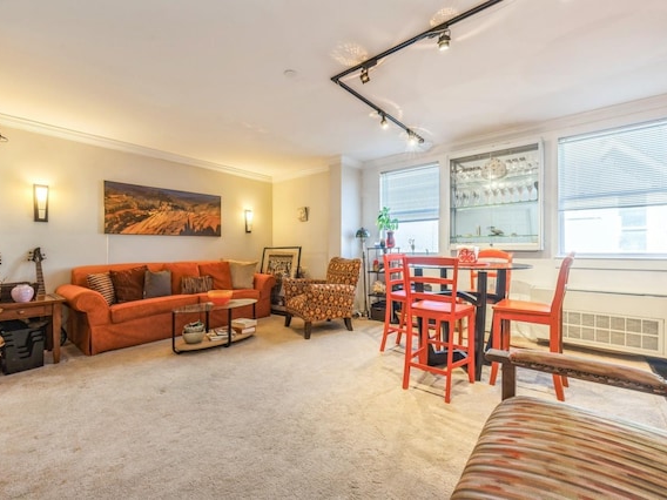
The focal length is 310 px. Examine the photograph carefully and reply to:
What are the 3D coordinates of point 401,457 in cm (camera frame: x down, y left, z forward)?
(108, -35, 165)

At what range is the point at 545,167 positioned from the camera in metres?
3.71

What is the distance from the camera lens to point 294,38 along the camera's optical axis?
2.15 m

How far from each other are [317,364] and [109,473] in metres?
1.71

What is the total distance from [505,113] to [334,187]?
8.28 ft

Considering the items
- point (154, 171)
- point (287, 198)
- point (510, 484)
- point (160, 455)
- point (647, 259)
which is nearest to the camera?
point (510, 484)

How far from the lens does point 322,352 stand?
10.7 feet

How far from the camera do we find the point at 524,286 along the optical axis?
12.3 ft

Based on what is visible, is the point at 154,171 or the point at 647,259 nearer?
the point at 647,259

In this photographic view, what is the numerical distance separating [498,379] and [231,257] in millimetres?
4369

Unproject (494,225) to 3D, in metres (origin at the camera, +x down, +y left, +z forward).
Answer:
(-0.31, -2.08, 4.08)

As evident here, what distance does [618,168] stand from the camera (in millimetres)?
3330

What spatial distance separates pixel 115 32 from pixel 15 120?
237 cm

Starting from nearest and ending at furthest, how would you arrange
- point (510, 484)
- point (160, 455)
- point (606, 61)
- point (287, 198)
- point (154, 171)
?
point (510, 484)
point (160, 455)
point (606, 61)
point (154, 171)
point (287, 198)

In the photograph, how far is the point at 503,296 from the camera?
2886 millimetres

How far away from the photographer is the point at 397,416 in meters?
2.05

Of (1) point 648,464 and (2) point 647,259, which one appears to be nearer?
(1) point 648,464

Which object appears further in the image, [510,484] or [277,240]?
[277,240]

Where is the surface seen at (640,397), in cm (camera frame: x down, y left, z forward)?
(107, -222, 231)

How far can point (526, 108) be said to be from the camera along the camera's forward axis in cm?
331

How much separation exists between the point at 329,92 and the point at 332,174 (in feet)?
7.26

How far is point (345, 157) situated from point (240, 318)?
2911 millimetres

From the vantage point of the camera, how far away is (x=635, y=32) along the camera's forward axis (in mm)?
2139
